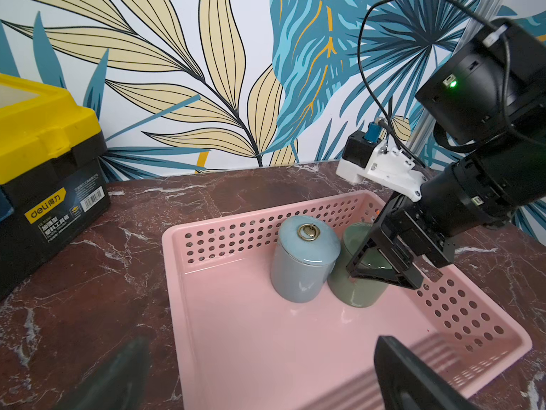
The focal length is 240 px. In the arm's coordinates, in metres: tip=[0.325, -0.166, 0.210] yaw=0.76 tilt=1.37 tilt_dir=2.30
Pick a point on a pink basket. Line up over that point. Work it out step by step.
Pink basket: at (274, 359)
Going straight down, the gripper lands: below the picture
Error right in the picture ~ 0.046 m
Error up in the picture ~ 0.073 m
Picture right, in the arm's axes = (cos(yaw), sin(yaw)) = (cos(0.76), sin(0.76)) = (0.725, 0.689)
Picture up, in the arm's axes = (-sin(yaw), cos(yaw)) = (-0.689, 0.725)
Move = error right * picture right + error up * picture up = 0.046 * (0.725, 0.689) + 0.073 * (-0.689, 0.725) = (-0.017, 0.085) m
Goal = tip + move = (0.325, -0.166) + (-0.017, 0.085) = (0.308, -0.081) m
Distance to move = sqrt((-0.017)**2 + 0.085**2) = 0.087 m
Lined up before moving (within 0.02 m)? 0.087 >= 0.02, so no
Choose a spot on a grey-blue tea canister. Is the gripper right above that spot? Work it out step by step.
Grey-blue tea canister: at (308, 248)
Going straight down, the gripper lands: below the picture
Error right in the picture ~ 0.070 m
Error up in the picture ~ 0.151 m
Picture right, in the arm's axes = (cos(yaw), sin(yaw)) = (cos(0.76), sin(0.76)) = (0.725, 0.689)
Picture up, in the arm's axes = (-sin(yaw), cos(yaw)) = (-0.689, 0.725)
Move = error right * picture right + error up * picture up = 0.070 * (0.725, 0.689) + 0.151 * (-0.689, 0.725) = (-0.053, 0.158) m
Goal = tip + move = (0.325, -0.166) + (-0.053, 0.158) = (0.272, -0.008) m
Distance to move = sqrt((-0.053)**2 + 0.158**2) = 0.167 m
Lined up (within 0.02 m)? 0.167 >= 0.02, so no
